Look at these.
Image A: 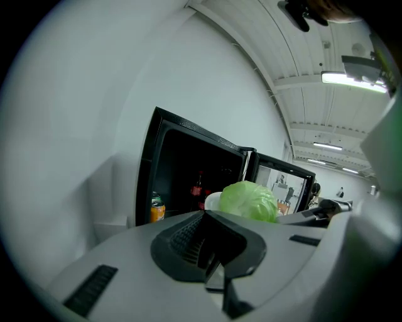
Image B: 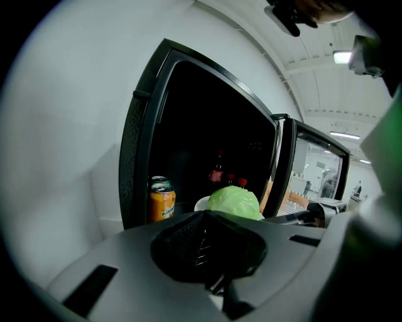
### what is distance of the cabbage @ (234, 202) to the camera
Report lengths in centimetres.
14.7 cm

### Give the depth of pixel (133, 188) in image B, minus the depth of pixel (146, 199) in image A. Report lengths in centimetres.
-7.8 cm

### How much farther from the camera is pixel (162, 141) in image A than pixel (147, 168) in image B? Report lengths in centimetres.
7.4 cm

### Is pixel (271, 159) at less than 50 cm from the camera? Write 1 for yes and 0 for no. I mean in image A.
1

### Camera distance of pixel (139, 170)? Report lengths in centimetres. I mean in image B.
9.6 cm

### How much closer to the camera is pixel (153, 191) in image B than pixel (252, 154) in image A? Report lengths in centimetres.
15.0 cm

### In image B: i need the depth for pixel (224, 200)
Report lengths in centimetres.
15.2 cm

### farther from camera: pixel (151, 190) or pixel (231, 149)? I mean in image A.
Pixel (231, 149)

